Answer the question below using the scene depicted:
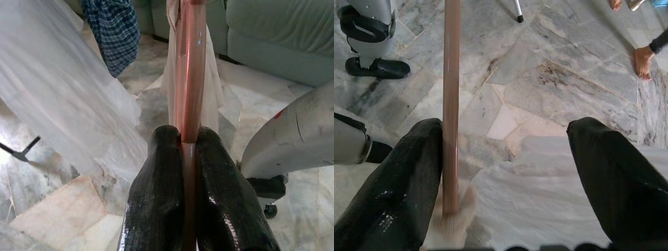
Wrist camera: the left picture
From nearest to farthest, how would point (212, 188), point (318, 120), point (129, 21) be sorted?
point (212, 188) < point (318, 120) < point (129, 21)

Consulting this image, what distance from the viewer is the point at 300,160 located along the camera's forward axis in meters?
0.303

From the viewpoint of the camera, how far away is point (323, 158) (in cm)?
27.3

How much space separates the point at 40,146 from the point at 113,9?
77.0 cm

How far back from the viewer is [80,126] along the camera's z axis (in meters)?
0.453

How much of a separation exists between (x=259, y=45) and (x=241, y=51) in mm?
90

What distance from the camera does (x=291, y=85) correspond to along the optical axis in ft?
3.177

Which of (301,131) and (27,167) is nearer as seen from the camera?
(301,131)

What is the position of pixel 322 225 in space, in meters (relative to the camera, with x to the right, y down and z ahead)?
(0.496, 0.320, 0.681)

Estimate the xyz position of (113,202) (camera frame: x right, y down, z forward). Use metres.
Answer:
(-0.211, 0.295, 0.811)

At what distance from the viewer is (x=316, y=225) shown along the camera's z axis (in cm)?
68.2

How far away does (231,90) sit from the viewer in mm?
1004

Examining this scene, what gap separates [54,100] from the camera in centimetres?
40.0

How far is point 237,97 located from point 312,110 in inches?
29.62

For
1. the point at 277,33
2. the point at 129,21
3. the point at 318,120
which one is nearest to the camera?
the point at 318,120

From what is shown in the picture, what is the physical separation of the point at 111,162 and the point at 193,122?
532mm

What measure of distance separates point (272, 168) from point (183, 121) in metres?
0.330

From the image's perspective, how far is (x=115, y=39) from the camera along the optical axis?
0.530m

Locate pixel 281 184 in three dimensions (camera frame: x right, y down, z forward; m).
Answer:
(0.213, 0.111, 0.398)

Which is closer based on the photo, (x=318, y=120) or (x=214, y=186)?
(x=214, y=186)

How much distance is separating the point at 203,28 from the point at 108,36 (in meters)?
0.509

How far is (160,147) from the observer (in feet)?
0.240

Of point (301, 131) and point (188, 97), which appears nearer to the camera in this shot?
point (188, 97)
